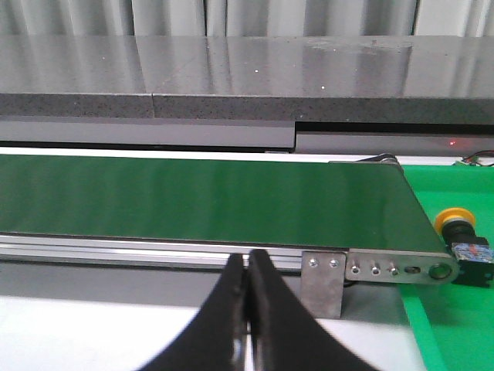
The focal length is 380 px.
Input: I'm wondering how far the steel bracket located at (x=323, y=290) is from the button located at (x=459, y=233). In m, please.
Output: 0.160
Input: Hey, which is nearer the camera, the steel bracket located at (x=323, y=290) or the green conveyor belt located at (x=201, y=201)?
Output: steel bracket
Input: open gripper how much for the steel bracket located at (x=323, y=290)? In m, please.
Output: 0.033
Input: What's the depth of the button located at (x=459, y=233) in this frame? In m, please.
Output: 0.368
